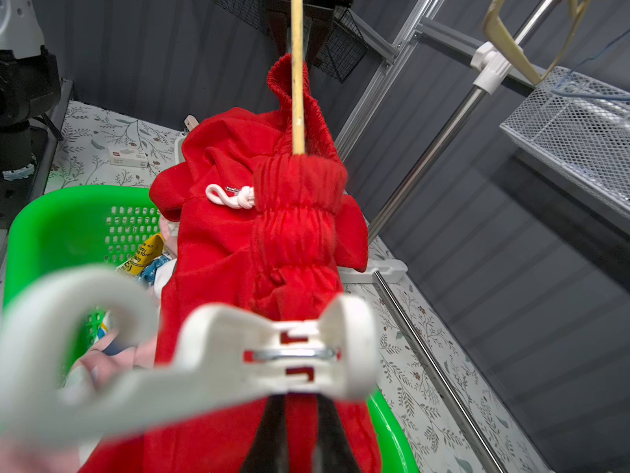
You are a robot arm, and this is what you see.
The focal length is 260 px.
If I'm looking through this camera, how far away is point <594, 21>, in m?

Point <594, 21> is at a depth of 0.502 meters.

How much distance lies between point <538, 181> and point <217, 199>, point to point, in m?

Measured in 3D, the distance from point <538, 181> to point <217, 199> is 0.638 meters.

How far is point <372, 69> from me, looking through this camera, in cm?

Measured from the camera, point <372, 69> is 80.8 centimeters away.

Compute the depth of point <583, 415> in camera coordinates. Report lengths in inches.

Point <583, 415> has a depth from the camera of 18.9 inches.

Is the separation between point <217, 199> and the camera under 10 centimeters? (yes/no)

no

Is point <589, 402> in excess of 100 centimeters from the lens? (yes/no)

no

